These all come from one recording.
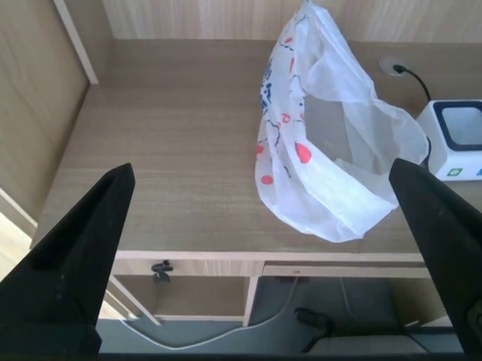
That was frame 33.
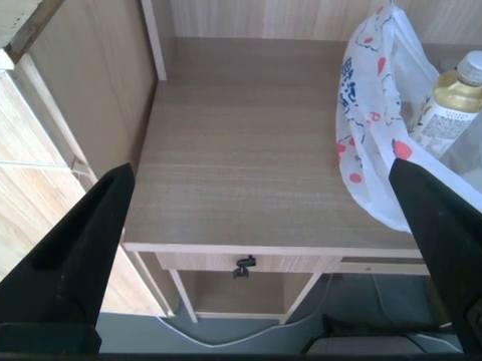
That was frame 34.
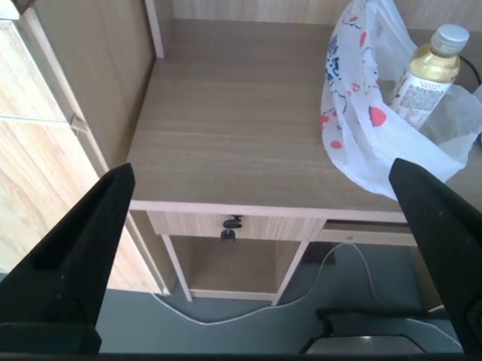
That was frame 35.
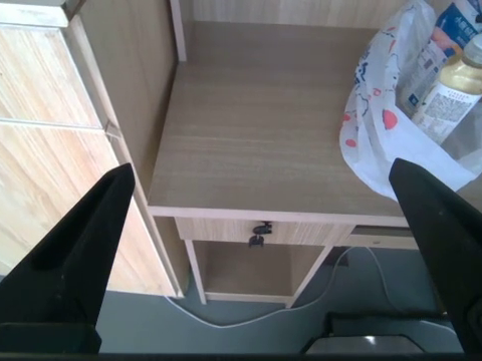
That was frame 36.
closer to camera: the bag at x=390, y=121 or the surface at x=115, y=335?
Closer: the bag at x=390, y=121

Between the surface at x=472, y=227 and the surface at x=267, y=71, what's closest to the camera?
The surface at x=472, y=227, it seems.

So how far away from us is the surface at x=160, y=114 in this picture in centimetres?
It's 57.4 cm away.

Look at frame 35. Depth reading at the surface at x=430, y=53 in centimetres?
44.4 cm.

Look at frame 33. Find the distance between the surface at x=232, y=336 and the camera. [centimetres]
I'd estimate 99.9 cm.

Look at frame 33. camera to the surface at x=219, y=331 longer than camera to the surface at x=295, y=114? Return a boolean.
True

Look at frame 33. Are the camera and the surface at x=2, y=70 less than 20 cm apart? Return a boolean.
False

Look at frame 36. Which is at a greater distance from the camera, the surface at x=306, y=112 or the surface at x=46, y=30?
Farther: the surface at x=306, y=112

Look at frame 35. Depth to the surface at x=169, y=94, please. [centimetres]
It's about 58.7 cm away.

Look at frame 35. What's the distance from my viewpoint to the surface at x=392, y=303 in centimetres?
Its depth is about 107.9 cm.

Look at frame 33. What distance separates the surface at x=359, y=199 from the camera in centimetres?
The camera is 38.9 cm from the surface at x=359, y=199.

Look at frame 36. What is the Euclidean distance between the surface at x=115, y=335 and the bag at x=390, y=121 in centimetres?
Roughly 94.9 cm in a straight line.

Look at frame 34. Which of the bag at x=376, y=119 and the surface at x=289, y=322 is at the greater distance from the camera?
Looks like the surface at x=289, y=322.

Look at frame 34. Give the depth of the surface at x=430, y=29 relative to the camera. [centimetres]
Roughly 68.5 cm from the viewpoint.

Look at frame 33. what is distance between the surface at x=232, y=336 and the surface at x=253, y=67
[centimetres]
~76.8 cm

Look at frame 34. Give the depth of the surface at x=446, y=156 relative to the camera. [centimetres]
52.6 cm, roughly.

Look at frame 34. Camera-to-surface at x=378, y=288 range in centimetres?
About 110.5 cm from the camera.

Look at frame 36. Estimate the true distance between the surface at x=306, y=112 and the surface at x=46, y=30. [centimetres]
My estimate is 40.3 cm.

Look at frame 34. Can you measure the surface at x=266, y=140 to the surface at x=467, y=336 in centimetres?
It comes to 46.4 cm.

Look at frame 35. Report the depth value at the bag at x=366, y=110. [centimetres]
Estimated at 45.8 cm.

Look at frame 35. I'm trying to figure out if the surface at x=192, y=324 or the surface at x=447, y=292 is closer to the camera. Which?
The surface at x=447, y=292 is nearer.

